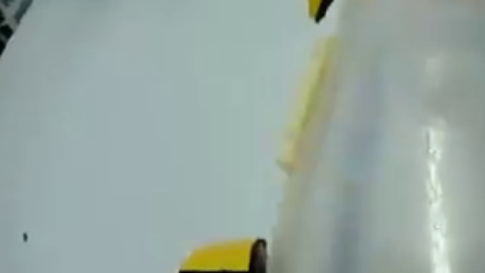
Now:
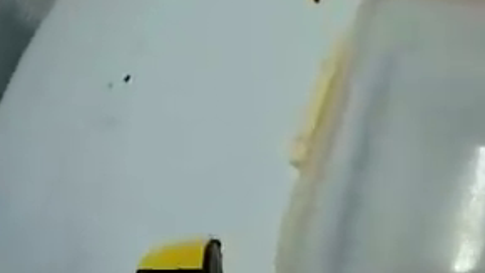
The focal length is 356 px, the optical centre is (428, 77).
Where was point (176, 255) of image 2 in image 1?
on the gripper
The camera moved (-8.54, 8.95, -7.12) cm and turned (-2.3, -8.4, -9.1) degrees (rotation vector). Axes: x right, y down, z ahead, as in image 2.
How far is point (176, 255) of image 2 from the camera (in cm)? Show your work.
In image 1: it moves with the camera, so can't triangulate
Depth by eye ≈ 7.5 cm
